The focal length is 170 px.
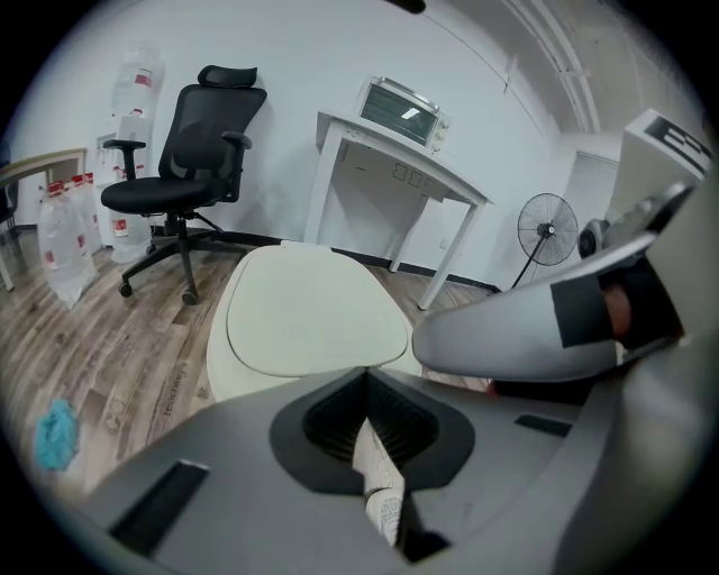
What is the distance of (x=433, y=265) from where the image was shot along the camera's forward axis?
1630 millimetres

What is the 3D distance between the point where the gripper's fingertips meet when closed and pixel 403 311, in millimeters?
923

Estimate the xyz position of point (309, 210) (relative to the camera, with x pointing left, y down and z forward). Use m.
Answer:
(0.189, -0.266, 0.560)

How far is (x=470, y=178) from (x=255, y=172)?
1.656 metres

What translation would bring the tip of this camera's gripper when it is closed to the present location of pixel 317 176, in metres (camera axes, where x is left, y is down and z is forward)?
(0.160, -0.418, 0.393)

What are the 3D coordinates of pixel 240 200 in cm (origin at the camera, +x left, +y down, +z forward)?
(79.0, -55.1, 89.5)

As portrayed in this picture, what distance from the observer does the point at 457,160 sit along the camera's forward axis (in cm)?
107.9

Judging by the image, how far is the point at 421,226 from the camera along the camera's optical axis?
1361 mm

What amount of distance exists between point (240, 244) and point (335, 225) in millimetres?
693

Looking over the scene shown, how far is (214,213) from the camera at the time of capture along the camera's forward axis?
2.865 ft

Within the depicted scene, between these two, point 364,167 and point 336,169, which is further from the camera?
point 336,169

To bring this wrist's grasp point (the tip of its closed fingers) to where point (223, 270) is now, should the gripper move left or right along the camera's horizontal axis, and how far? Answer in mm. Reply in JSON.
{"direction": "left", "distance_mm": 760}

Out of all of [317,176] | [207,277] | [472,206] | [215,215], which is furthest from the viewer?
[215,215]

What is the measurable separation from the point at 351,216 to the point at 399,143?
2.334 feet

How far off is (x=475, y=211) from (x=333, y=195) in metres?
0.870

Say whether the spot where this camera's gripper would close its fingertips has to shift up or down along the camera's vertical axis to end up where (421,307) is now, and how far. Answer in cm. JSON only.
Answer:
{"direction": "down", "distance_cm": 9.0}

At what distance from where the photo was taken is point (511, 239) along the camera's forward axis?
175.4 cm

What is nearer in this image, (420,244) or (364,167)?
(364,167)

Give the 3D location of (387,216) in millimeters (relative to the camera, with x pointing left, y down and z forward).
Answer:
(-185, -526, 1229)

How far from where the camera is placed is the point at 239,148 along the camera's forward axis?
0.477 meters

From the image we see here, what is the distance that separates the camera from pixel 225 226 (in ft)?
3.095

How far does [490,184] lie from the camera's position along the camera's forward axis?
126.0 centimetres

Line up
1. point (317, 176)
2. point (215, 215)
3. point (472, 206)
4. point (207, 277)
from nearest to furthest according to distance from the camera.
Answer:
1. point (317, 176)
2. point (207, 277)
3. point (472, 206)
4. point (215, 215)

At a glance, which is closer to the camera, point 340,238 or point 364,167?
point 364,167

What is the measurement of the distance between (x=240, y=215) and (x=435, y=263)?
5.592 feet

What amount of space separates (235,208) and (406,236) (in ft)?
4.107

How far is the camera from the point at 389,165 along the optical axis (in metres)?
0.703
